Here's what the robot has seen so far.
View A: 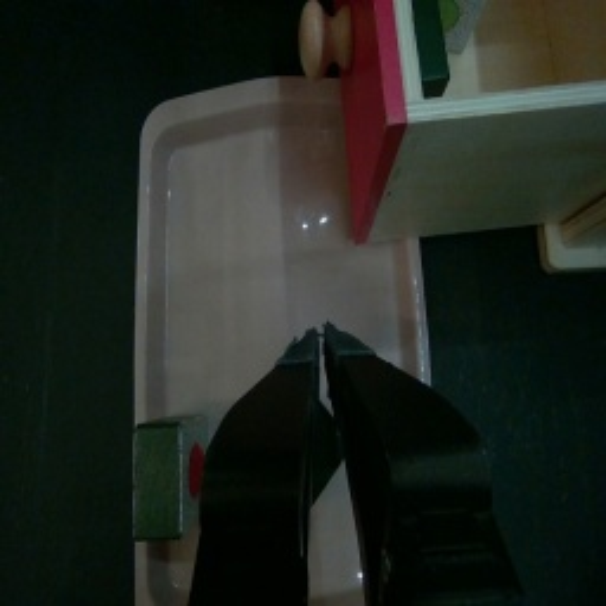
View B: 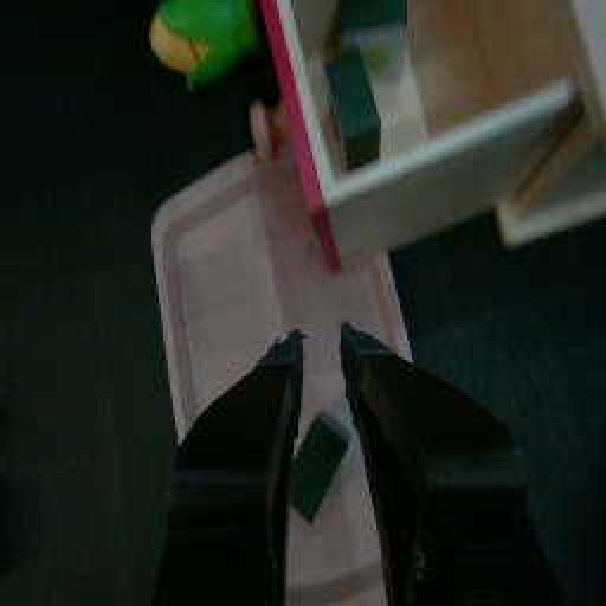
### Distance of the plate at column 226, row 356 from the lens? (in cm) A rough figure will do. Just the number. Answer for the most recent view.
24

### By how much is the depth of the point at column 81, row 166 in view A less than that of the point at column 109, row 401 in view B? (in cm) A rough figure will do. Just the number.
4

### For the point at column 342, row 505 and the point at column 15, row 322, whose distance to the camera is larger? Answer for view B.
point at column 15, row 322

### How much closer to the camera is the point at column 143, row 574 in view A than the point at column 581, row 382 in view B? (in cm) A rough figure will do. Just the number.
3

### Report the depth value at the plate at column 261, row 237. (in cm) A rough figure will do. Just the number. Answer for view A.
20

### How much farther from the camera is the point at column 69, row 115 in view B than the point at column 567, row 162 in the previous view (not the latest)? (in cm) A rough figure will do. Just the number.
15

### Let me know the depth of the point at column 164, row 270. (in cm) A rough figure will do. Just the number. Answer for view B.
25

